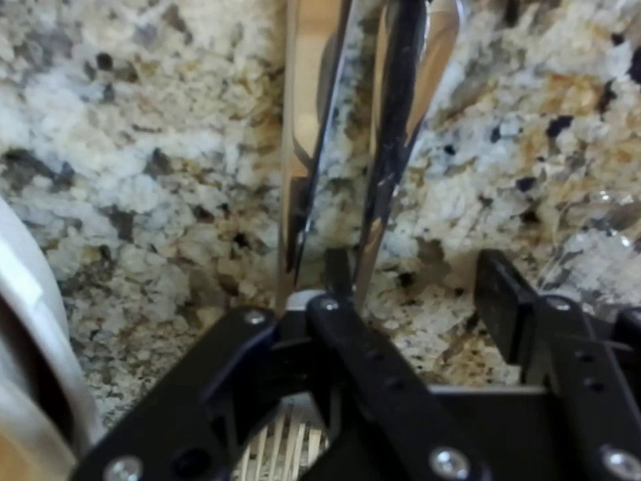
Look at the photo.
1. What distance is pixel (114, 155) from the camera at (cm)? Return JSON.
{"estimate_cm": 15.2}
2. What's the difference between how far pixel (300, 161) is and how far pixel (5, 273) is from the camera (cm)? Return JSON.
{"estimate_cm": 4.9}
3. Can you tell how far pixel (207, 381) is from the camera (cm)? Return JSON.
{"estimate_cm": 9.5}
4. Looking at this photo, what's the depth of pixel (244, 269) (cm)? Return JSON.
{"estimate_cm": 17.2}
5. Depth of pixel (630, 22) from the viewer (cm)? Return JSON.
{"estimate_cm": 13.2}
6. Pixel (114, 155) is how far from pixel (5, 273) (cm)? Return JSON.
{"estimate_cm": 6.1}
